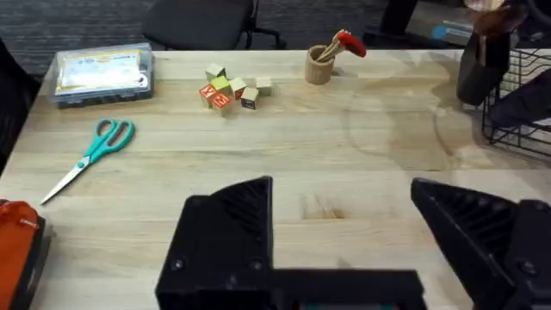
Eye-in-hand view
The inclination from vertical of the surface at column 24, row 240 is 80°.
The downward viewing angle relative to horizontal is 61°.
